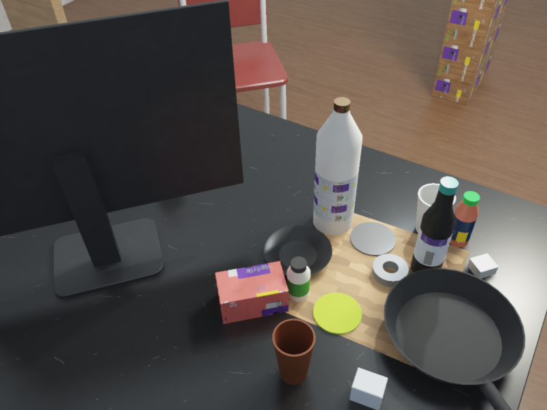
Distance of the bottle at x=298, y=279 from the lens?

37.6in

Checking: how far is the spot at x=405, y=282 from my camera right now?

38.6in

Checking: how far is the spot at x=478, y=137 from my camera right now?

108.7in

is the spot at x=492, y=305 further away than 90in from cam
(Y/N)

N

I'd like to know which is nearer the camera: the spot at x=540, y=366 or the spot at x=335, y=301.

the spot at x=335, y=301

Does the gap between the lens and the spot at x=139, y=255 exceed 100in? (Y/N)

N

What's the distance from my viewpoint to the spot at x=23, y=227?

38.4in

